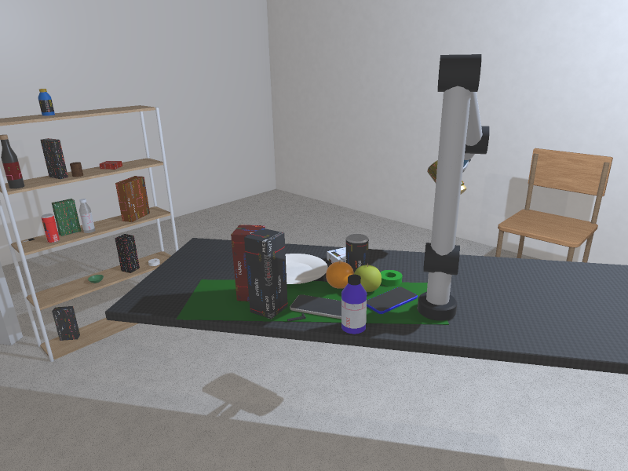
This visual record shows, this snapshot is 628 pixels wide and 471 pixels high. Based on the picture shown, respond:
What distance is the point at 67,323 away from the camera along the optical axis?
2393mm

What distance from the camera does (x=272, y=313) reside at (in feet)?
3.743

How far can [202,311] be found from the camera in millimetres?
1183

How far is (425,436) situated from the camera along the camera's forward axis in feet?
5.892

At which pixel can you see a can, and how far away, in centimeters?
[356,250], 129.8 centimeters

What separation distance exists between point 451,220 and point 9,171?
6.277 feet

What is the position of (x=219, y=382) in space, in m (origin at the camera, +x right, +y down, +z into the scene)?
(-0.440, 0.684, 2.111)

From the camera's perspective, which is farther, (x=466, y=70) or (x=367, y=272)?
(x=367, y=272)

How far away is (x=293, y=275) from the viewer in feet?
4.442

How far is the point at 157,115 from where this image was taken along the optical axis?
93.06 inches

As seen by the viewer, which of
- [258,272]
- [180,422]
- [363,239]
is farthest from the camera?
[180,422]

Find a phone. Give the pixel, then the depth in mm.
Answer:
(390, 300), 1202 mm

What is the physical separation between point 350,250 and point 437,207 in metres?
0.337

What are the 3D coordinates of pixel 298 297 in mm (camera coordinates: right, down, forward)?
(-41, 166, 1227)

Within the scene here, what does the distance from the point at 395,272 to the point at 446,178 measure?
1.331 ft

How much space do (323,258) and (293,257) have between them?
98 mm

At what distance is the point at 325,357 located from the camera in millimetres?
2271

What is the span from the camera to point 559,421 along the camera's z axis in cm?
185.1

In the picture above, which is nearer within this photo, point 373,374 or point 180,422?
point 180,422
